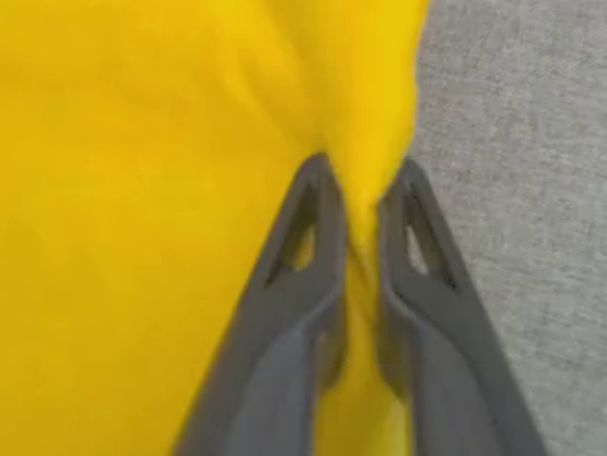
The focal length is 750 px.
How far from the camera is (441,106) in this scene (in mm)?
158

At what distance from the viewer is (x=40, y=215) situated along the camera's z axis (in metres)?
0.13

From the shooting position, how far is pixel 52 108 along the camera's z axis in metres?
0.13

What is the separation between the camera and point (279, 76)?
114 mm

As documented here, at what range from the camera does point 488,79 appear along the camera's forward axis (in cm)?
15.7

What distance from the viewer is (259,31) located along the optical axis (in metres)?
0.12

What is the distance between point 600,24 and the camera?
0.15 meters

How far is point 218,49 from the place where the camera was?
0.385ft

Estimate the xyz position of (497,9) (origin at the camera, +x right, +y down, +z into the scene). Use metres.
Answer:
(0.043, -0.048, 0.159)

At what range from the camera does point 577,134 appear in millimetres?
153
